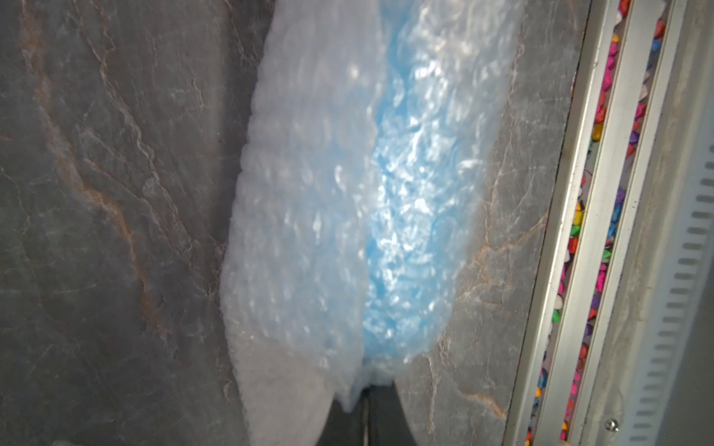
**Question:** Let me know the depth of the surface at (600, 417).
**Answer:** Close to 19.6 cm.

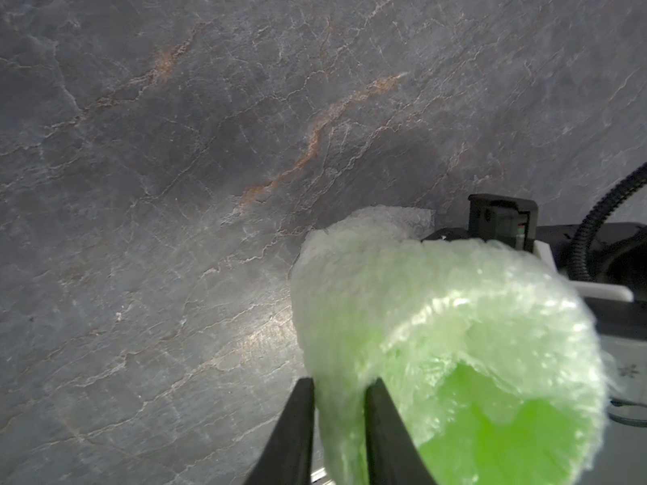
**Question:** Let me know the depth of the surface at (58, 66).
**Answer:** Close to 17.9 cm.

